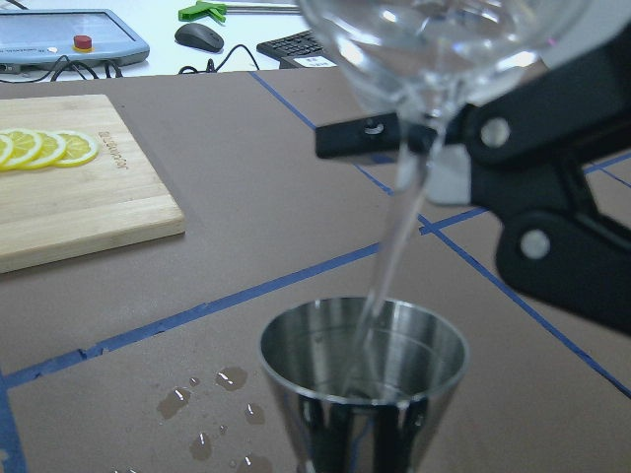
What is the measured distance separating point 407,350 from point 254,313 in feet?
0.69

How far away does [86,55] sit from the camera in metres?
0.79

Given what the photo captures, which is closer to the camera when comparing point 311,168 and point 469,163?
point 469,163

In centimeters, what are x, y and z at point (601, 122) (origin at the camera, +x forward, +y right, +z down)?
(7.4, 4.6, -1.9)

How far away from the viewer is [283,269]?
0.39 meters

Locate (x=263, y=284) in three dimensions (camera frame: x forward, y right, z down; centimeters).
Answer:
(37.5, -4.3, 3.7)

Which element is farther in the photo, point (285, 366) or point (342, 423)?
point (285, 366)

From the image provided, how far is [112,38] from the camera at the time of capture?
87.1 centimetres

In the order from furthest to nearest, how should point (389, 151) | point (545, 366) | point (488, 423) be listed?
point (545, 366) > point (488, 423) > point (389, 151)

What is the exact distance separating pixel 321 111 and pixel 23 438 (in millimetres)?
524

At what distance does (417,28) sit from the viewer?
3.44 inches

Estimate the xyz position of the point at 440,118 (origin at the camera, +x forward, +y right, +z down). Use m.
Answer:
(0.097, 0.026, -0.025)

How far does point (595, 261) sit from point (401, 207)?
5.1 cm

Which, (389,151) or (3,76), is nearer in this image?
(389,151)

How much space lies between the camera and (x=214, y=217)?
16.81 inches

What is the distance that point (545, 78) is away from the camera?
7.7 cm

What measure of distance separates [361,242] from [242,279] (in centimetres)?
12.9

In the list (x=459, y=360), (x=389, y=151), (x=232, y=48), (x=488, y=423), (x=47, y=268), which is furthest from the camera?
(x=232, y=48)

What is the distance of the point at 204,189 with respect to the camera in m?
0.46

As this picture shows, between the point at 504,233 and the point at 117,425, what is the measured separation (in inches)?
10.15

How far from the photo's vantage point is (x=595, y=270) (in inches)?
3.02

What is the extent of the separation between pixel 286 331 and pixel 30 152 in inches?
14.09

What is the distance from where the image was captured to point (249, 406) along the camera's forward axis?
29.2cm
